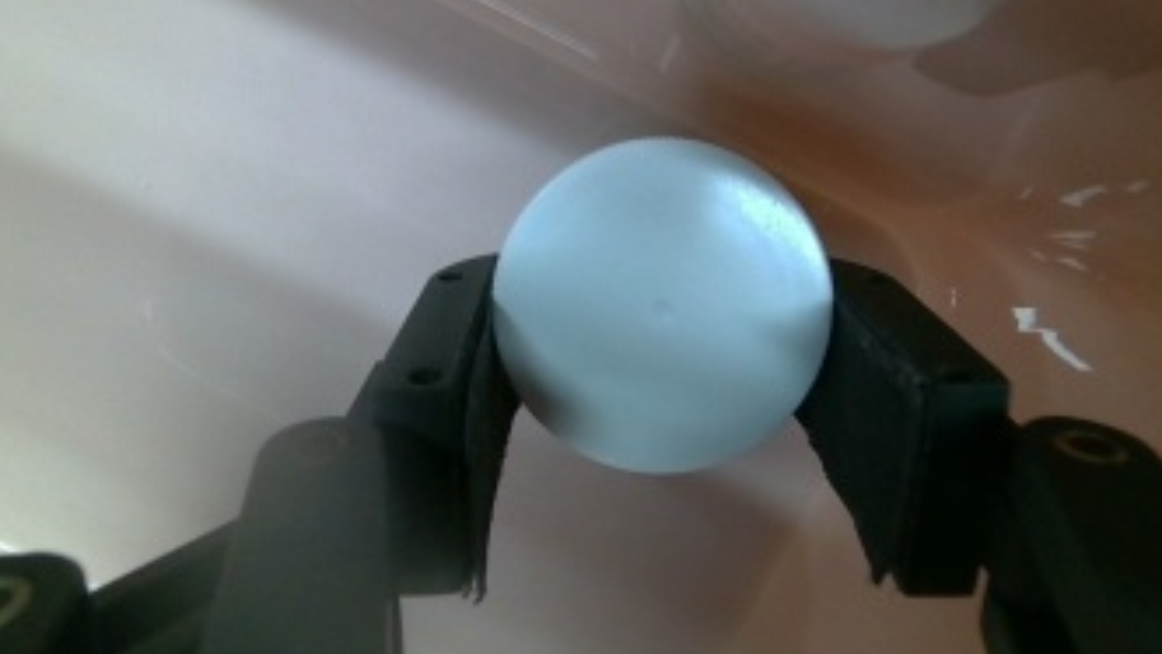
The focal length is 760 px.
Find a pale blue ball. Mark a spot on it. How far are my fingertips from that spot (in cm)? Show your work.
Where the fingertips would meet: pixel (646, 316), depth ≈ 11.2 cm
Pale blue ball: pixel (659, 327), depth ≈ 8.5 cm
Ahead = object depth − fingertip depth = 8.5 − 11.2 = -2.7 cm
Right of the fingertips ≈ -0.1 cm
Down from the fingertips ≈ 0.0 cm
Straight-line distance = √(ahead² + right² + down²) = √((-2.7)² + (-0.1)² + 0.0²) = 2.7 cm
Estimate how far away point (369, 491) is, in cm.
6.1
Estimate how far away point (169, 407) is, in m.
0.156
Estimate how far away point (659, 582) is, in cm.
16.0
